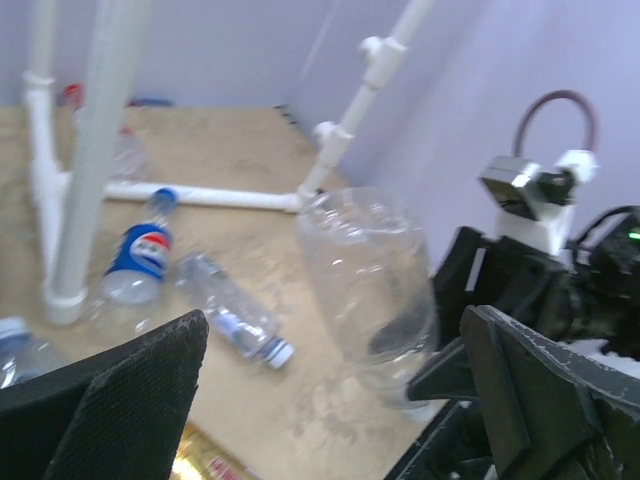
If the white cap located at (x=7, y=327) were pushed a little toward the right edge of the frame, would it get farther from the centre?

no

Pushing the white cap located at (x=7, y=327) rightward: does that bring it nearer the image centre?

yes

